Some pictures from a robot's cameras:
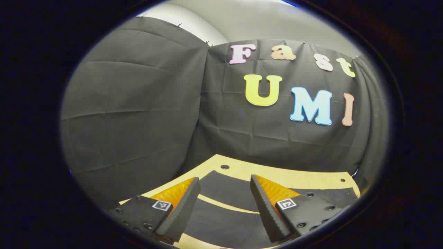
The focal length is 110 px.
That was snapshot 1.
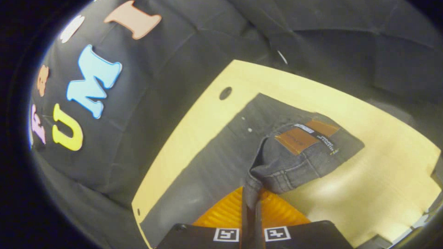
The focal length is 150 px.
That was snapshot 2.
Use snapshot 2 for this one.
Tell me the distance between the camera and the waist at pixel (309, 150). The image puts the waist at pixel (309, 150) at a depth of 11.7 cm.
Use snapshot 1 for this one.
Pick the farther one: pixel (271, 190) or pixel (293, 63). When pixel (271, 190) and pixel (293, 63) are compared by camera distance, the farther is pixel (293, 63).
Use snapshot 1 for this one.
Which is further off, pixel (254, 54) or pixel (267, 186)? Between pixel (267, 186) and pixel (254, 54), the one that lies farther from the camera is pixel (254, 54).
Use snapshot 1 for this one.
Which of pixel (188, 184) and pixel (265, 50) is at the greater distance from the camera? Checking pixel (188, 184) against pixel (265, 50), the farther from the camera turns out to be pixel (265, 50).
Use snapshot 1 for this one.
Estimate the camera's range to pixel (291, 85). Seen from the camera, pixel (291, 85) lies at a depth of 57.1 cm.
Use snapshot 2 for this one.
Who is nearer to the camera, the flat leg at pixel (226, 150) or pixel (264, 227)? Looking at the flat leg at pixel (226, 150) and pixel (264, 227), what sits nearer the lens is pixel (264, 227).
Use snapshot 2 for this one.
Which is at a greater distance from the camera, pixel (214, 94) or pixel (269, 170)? Between pixel (214, 94) and pixel (269, 170), the greater distance from the camera belongs to pixel (214, 94).
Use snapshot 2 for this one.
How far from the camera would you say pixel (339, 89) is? The depth of pixel (339, 89) is 53.6 cm.
